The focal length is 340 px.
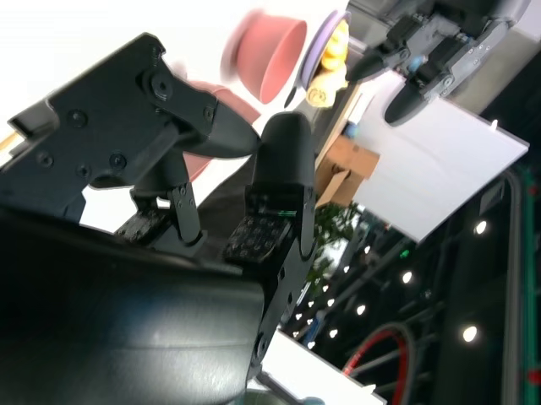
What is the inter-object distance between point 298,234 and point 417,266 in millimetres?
5187

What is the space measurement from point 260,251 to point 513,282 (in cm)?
328.1

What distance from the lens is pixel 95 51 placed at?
0.233 m

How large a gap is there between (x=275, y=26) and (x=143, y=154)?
0.367 m

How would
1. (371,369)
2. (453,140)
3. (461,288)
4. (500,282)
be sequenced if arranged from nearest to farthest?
1. (453,140)
2. (500,282)
3. (461,288)
4. (371,369)

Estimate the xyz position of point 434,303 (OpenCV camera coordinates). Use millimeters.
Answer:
(2058, 1255, 4199)

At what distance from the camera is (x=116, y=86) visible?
74 mm

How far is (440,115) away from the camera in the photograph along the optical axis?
1.875 meters

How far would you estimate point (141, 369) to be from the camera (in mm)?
63

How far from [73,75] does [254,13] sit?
26.6 cm

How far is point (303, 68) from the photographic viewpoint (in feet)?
2.345

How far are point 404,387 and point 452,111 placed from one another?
3458mm

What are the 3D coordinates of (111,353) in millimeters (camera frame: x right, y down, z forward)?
(-28, 26, 58)

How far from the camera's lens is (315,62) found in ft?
2.221

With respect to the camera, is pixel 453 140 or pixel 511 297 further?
pixel 511 297

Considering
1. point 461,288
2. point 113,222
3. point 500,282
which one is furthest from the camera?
point 461,288

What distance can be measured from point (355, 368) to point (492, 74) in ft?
13.994

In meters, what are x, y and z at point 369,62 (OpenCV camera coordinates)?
(0.093, -0.136, 0.316)

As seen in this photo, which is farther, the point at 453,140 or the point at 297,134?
the point at 453,140

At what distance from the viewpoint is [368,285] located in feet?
17.118

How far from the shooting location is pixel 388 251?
509.3 centimetres

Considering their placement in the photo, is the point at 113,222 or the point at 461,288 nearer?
the point at 113,222

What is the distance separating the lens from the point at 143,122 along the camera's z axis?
8.0 cm
